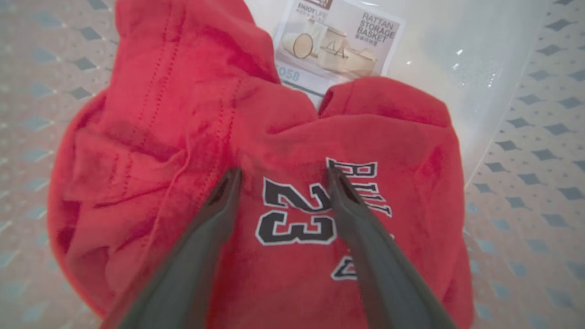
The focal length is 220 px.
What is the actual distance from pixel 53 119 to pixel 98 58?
3.3 cm

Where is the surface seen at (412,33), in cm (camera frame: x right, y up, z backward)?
(6.9, 7.2, -12.6)

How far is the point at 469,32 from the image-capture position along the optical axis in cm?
12.2

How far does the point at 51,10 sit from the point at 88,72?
0.086 ft

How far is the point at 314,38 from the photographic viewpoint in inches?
4.91

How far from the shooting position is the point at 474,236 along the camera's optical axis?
0.115 m

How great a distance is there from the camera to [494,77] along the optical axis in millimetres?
116

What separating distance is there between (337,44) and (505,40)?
0.292 ft

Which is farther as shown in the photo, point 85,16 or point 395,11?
point 395,11

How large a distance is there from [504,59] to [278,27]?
12.3cm

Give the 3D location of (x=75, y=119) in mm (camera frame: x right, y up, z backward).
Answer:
(-94, 17, -93)

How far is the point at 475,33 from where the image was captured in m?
0.121

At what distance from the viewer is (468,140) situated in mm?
126

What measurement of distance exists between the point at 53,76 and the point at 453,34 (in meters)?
0.196

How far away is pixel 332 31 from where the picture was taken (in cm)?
12.4

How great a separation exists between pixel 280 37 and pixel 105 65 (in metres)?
0.087

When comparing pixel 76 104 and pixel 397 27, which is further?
pixel 397 27

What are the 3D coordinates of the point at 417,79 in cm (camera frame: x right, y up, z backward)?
(7.4, 4.7, -13.1)

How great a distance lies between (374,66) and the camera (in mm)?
130

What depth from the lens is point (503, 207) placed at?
0.346 feet
